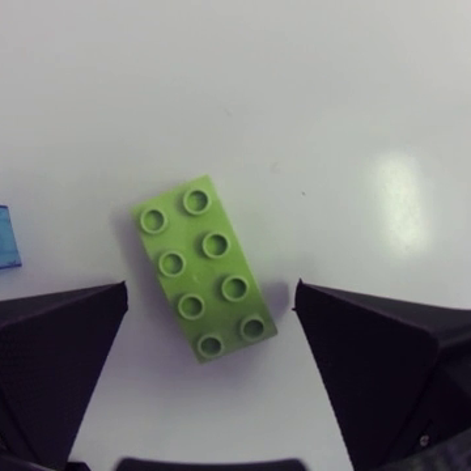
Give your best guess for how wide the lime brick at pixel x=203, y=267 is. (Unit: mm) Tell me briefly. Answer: Approximately 30 millimetres.
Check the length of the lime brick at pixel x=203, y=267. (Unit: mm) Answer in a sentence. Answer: My estimate is 61 millimetres.
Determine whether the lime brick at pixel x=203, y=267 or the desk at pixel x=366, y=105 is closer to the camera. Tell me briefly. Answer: the lime brick
